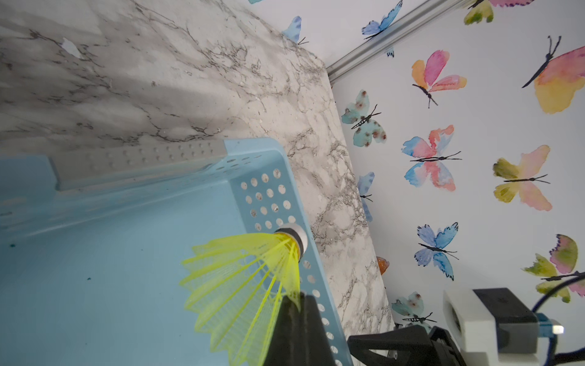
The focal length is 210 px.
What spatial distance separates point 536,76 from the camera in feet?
1.33

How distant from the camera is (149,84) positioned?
19.6 cm

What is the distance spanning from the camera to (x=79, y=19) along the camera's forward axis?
16.5cm

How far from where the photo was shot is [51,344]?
11.7 centimetres

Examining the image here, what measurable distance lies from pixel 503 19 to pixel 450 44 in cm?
8.8

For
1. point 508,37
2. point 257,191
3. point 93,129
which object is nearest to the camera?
point 93,129

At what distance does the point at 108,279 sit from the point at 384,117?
0.61 metres

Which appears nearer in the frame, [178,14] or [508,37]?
[178,14]

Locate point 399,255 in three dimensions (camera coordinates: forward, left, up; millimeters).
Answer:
(588, -307, -196)

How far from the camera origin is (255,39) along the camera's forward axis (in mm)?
346

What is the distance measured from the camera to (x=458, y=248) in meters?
0.51

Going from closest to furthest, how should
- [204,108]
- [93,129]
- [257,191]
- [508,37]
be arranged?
[93,129], [257,191], [204,108], [508,37]

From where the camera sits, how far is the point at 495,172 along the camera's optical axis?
0.45 m

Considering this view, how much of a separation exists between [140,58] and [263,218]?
7.19 inches

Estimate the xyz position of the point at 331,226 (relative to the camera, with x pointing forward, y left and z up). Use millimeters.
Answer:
(413, -80, -81)

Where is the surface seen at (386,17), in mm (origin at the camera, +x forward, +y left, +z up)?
(477, -216, 354)

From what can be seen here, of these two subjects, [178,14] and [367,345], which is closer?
[367,345]

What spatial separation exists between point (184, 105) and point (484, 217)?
0.63m

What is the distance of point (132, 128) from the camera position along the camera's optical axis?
0.18 m

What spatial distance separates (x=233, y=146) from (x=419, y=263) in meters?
0.61

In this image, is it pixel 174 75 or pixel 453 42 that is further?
pixel 453 42

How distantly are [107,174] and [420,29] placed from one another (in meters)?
0.66

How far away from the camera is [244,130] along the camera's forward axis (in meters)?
0.28
